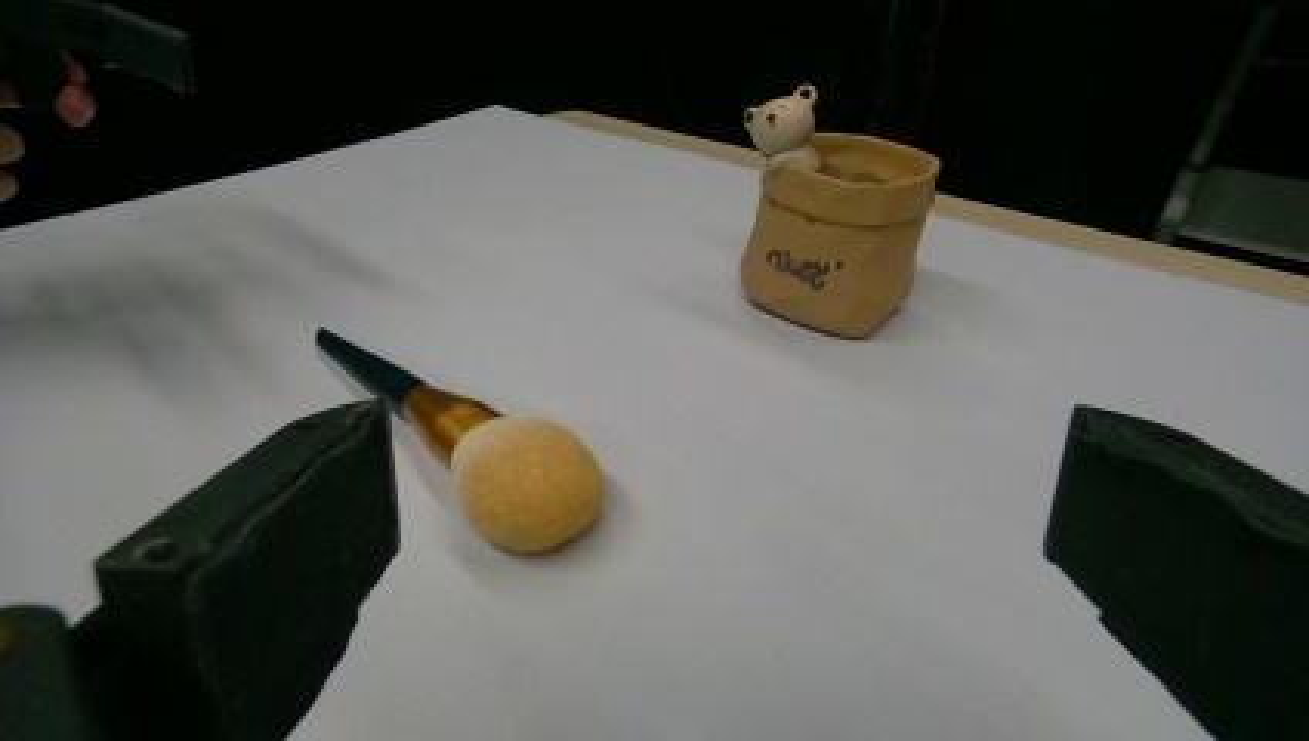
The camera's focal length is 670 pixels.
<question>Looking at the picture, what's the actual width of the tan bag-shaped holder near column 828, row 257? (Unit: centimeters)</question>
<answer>~7.5 centimeters.</answer>
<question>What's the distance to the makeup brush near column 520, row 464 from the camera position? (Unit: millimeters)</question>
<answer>~210 millimeters.</answer>
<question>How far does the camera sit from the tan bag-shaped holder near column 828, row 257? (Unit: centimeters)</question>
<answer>~30.1 centimeters.</answer>
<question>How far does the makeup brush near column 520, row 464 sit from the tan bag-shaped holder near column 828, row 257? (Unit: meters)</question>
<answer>~0.171 meters.</answer>
